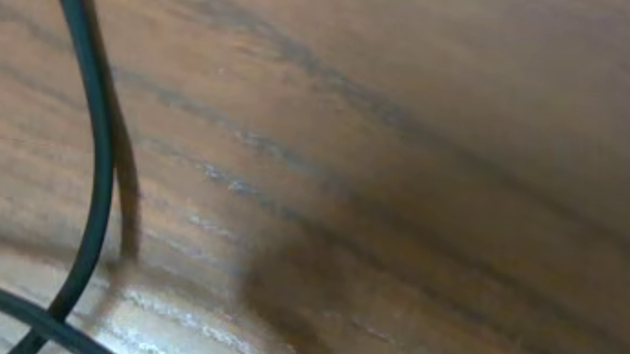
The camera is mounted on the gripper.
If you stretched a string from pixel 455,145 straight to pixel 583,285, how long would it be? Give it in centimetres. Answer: 4cm.
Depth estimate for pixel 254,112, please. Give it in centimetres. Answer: 14cm.
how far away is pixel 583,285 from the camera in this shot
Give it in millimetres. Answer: 132mm.
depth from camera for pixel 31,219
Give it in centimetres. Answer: 14cm.
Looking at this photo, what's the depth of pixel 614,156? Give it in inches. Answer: 5in.
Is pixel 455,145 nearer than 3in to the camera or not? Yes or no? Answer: No.
